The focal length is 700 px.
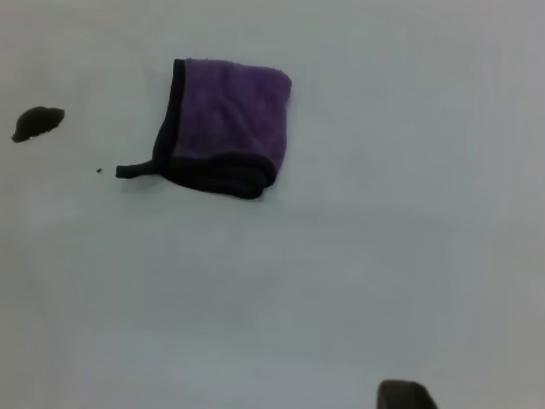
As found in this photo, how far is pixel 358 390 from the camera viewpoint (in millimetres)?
482

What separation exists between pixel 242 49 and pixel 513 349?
34.8cm

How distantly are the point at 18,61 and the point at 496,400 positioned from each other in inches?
19.36

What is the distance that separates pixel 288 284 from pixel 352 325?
2.21 inches

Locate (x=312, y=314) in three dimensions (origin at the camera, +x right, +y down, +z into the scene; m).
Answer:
(0.029, 0.080, 0.513)

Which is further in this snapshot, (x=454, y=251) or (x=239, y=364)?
(x=454, y=251)

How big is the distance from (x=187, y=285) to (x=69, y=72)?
244 millimetres

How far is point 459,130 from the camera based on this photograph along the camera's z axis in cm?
60.7

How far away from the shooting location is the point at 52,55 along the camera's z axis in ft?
2.13

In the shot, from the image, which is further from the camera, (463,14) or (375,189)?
(463,14)

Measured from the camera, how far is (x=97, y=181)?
0.57 m

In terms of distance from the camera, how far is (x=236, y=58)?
0.65 m

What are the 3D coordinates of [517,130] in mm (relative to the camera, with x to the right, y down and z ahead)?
(204, -61, 608)

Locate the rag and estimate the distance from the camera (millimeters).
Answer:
[221,126], 583 millimeters

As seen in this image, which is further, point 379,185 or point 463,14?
point 463,14

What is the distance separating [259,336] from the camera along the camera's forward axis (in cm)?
50.2

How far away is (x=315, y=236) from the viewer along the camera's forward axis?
549 millimetres

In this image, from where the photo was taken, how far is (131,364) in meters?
0.49
